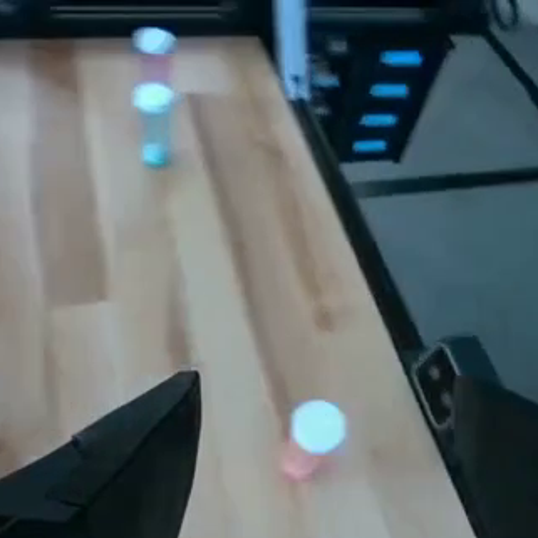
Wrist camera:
1. Tell me how much farther the gripper must advance to line up with the white cap near (x=320, y=429). Roughly is fine. Say it as you would aloud.
Five inches.
2. how far up or down should you move the gripper, in its own frame, to line up on the white cap near (x=320, y=429)? Roughly is fine. Say it as you would aloud.
Four inches down.
